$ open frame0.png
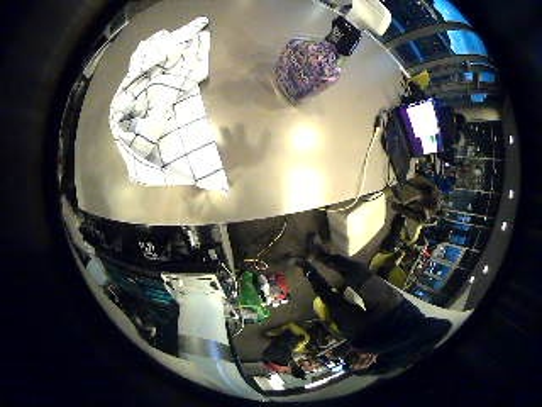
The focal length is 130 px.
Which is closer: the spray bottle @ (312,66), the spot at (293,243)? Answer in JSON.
{"estimate": "spray bottle @ (312,66)"}
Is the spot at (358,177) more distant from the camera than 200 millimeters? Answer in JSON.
{"estimate": true}
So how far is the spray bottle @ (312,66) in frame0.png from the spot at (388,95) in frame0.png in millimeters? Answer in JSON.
{"estimate_mm": 636}
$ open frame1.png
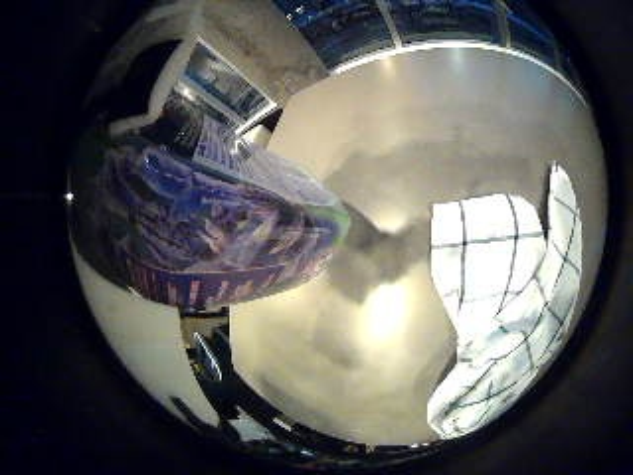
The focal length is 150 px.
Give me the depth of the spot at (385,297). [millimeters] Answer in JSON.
{"estimate_mm": 142}
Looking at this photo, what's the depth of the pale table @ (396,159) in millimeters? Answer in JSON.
{"estimate_mm": 194}
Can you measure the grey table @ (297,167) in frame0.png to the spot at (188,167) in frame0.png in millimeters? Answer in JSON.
{"estimate_mm": 232}
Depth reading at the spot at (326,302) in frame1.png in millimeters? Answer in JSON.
{"estimate_mm": 171}
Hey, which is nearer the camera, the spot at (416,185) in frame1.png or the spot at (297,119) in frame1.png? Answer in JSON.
{"estimate": "spot at (416,185) in frame1.png"}
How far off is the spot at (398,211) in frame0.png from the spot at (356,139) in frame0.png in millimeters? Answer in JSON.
{"estimate_mm": 2029}
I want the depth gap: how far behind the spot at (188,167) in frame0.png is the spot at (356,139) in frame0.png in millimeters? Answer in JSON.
{"estimate_mm": 172}
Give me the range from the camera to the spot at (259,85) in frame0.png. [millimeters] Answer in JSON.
{"estimate_mm": 253}
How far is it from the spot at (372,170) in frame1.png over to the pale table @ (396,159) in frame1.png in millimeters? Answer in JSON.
{"estimate_mm": 37}
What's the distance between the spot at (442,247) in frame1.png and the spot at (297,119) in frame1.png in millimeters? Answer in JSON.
{"estimate_mm": 417}
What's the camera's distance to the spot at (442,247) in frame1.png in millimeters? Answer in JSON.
{"estimate_mm": 126}
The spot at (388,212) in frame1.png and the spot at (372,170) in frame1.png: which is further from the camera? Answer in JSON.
{"estimate": "spot at (372,170) in frame1.png"}
